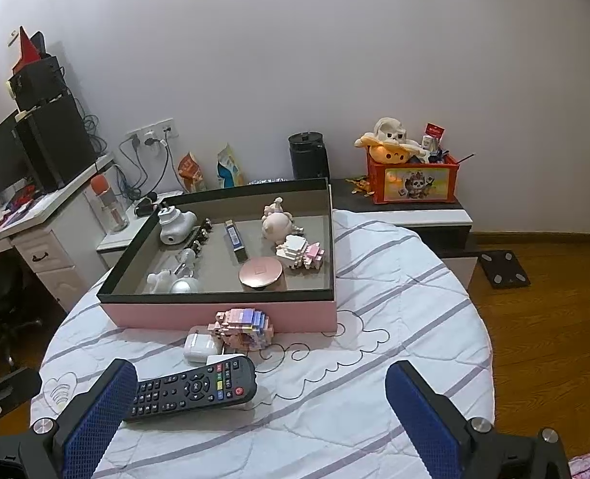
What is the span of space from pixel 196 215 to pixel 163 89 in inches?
35.27

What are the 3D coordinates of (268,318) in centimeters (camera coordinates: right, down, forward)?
(-2.5, 7.6, 27.9)

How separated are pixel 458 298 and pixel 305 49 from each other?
103.6 cm

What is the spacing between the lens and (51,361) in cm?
28.1

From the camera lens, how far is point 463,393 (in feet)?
0.69

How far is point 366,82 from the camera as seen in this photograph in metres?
1.03

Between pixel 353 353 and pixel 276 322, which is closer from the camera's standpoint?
pixel 353 353

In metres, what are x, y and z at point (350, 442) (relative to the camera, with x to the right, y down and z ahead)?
(0.050, 0.160, 0.197)

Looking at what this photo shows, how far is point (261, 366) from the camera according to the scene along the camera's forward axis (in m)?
0.27

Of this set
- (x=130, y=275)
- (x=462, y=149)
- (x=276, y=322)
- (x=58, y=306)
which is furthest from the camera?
(x=58, y=306)

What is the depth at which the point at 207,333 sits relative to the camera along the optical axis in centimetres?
29.1

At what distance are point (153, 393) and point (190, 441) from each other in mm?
59

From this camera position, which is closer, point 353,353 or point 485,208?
point 353,353

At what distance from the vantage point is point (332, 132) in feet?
3.81

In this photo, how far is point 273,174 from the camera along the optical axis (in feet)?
4.21

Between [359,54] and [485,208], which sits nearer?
[359,54]

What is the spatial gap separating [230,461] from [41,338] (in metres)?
1.84

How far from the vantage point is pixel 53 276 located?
0.95 metres

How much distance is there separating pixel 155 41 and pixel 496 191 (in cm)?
166.8

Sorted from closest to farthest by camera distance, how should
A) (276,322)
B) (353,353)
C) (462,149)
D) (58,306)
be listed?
(353,353), (276,322), (462,149), (58,306)

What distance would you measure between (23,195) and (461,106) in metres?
2.09

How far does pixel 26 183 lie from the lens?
1.16 metres

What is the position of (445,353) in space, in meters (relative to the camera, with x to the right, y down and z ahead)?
(0.152, 0.105, 0.249)
